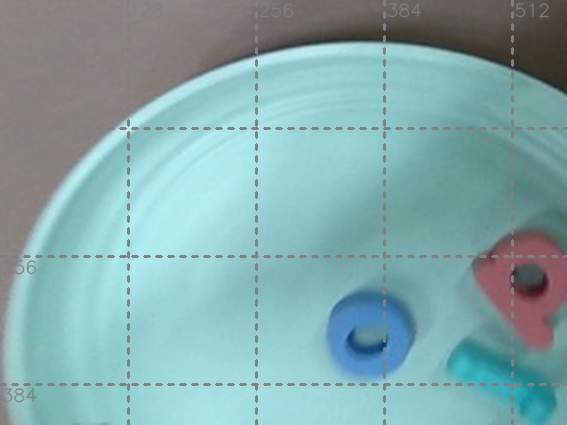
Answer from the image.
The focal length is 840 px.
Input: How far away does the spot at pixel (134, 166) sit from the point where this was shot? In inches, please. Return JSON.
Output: {"answer_in": 8.9}
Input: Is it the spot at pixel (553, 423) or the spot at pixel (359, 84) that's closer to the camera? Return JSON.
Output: {"answer": "spot at pixel (359, 84)"}
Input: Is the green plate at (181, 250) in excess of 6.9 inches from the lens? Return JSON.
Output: {"answer": true}
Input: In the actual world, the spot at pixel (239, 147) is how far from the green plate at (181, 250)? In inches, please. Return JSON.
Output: {"answer_in": 1.5}
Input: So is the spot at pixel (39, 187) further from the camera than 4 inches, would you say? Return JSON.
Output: {"answer": true}
